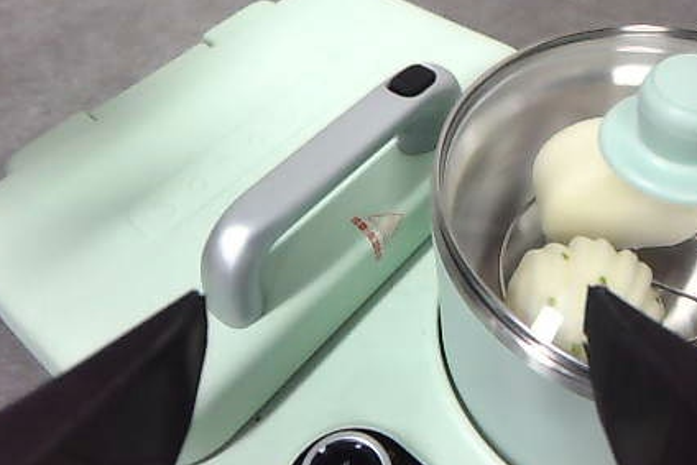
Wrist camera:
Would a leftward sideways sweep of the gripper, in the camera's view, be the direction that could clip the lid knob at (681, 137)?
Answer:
No.
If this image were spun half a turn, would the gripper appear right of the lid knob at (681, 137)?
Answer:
Yes.
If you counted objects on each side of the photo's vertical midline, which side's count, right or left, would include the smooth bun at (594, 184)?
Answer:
Right.
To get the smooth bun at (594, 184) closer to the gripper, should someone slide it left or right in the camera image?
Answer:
Left.
